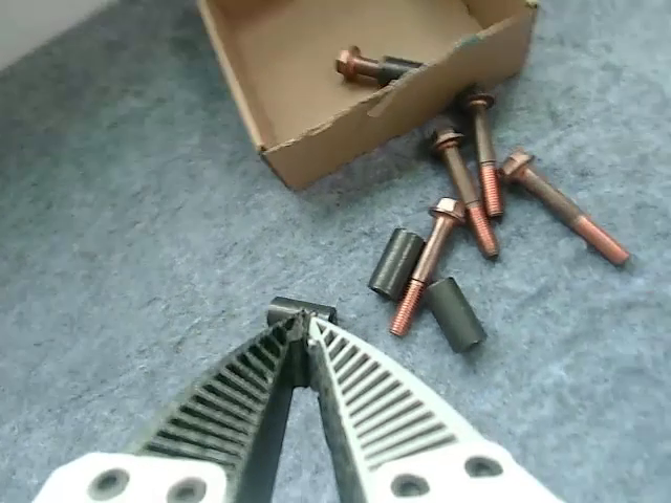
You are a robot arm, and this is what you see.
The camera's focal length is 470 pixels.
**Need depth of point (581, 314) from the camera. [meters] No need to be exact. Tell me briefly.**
Looking through the camera, point (581, 314) is about 0.22 metres away.

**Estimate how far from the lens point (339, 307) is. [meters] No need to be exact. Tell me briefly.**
The estimated depth of point (339, 307) from the camera is 0.26 metres.

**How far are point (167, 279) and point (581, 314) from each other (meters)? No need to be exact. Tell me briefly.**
The vector from point (167, 279) to point (581, 314) has a length of 0.23 metres.

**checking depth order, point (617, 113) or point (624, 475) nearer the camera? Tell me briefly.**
Of point (617, 113) and point (624, 475), the shallower in depth is point (624, 475).

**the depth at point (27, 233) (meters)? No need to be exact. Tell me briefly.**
The camera is separated from point (27, 233) by 0.33 metres.

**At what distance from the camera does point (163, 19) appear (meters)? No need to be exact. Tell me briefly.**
Relative to the camera, point (163, 19) sits at a depth of 0.37 metres.

